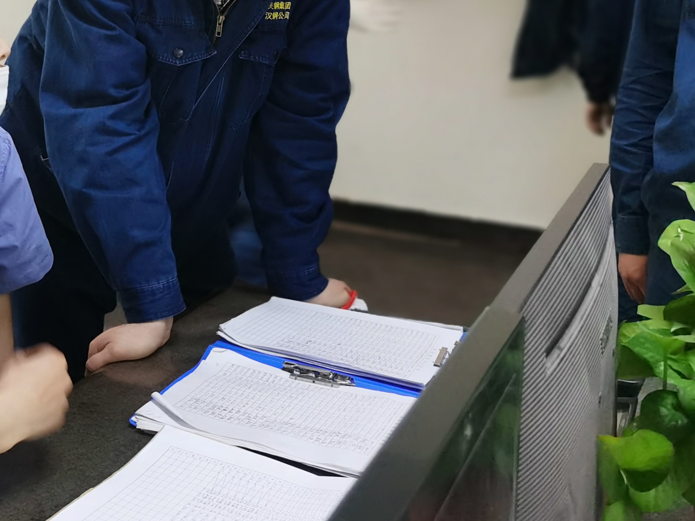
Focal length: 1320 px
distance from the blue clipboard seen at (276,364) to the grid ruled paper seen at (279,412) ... 0.11 metres
